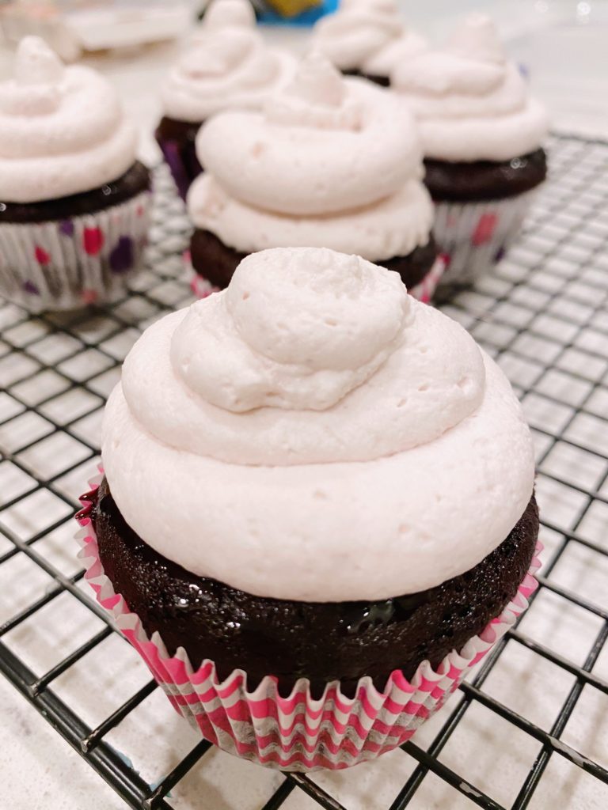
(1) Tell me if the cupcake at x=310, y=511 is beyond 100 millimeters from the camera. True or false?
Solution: True.
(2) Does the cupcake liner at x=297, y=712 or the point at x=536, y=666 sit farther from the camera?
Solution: The point at x=536, y=666.
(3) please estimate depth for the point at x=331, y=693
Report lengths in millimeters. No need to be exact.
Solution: Approximately 184 millimeters.
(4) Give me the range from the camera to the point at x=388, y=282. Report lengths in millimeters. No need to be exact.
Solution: Approximately 185 millimeters.
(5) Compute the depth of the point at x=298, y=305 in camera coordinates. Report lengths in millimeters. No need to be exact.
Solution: Approximately 173 millimeters.
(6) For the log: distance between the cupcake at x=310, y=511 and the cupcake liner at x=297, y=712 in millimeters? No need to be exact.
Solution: Approximately 40 millimeters.
